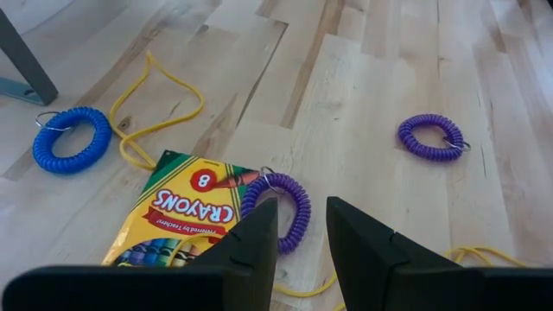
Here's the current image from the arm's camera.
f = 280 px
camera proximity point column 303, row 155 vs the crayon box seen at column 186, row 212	The crayon box seen at column 186, row 212.
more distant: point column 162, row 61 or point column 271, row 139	Point column 162, row 61.
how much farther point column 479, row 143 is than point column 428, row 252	18 centimetres.
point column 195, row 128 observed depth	23 centimetres.
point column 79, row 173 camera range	19 centimetres.
